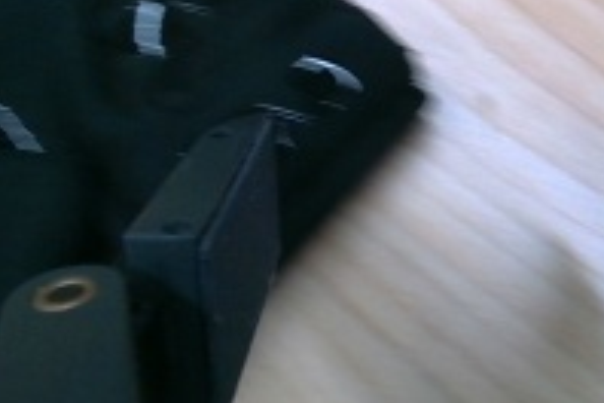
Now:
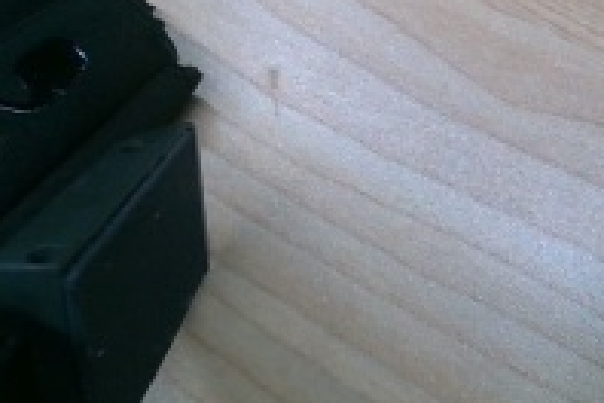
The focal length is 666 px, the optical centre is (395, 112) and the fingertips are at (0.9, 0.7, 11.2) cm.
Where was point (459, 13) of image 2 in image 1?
out of view
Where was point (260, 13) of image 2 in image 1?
[475, 45]
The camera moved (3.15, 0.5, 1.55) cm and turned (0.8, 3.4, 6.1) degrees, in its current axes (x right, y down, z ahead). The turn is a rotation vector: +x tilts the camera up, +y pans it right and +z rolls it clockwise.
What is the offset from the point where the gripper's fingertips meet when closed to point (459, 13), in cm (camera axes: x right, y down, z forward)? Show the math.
In image 1: out of view, so can't triangulate
Depth ≈ 12.6 cm
Right of the camera = (x − centre x) × depth ÷ focal length = (459 − 395) × 12.6 ÷ 666 = 1.2 cm
Down from the camera = (y − centre y) × depth ÷ focal length = (13 − 112) × 12.6 ÷ 666 = -1.9 cm
Offset = (right, down, depth) − fingertips = (1.2, -1.9, 12.6) − (0.9, 0.7, 11.2) = (0.3, -2.6, 1.4) cm
Between the fingers? no
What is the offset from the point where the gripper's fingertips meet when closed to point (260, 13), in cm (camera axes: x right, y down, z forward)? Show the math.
In image 1: (475, 45)
Lens distortion: small
Without the rotation = (475, 45) rotated by (-0.8, -3.4, -6.1) degrees = (428, 49)
Parallax in x = 428 − 260 = 168 px
Pixels from centre = 428 − 395 = 33 px
Depth = (focal length × move right − pixels from centre × move ahead) ÷ parallax = (666 × 3.15 − 33 × 1.55) ÷ 168 = (2097.9 − 51.15) ÷ 168 = 2046.75 ÷ 168 = 12.2 cm
Right of the camera = (x − centre x) × depth ÷ focal length = (260 − 395) × 12.2 ÷ 666 = -2.5 cm
Down from the camera = (y − centre y) × depth ÷ focal length = (13 − 112) × 12.2 ÷ 666 = -1.8 cm
Offset = (right, down, depth) − fingertips = (-2.5, -1.8, 12.2) − (0.9, 0.7, 11.2) = (-3.4, -2.5, 1.0) cm
Between the fingers? no
